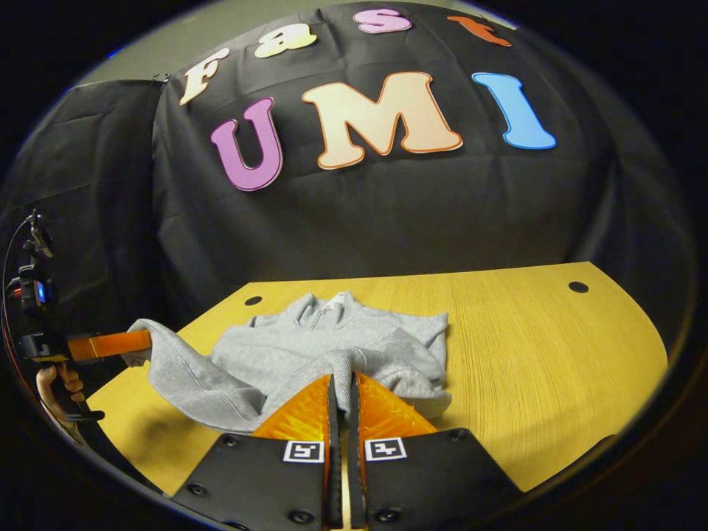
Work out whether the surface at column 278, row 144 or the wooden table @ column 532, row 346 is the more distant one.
the surface at column 278, row 144

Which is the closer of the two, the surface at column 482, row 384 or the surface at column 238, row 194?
the surface at column 482, row 384

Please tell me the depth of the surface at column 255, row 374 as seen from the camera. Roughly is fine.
318 millimetres

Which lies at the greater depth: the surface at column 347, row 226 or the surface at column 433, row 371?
the surface at column 347, row 226

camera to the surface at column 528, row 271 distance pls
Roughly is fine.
503 millimetres

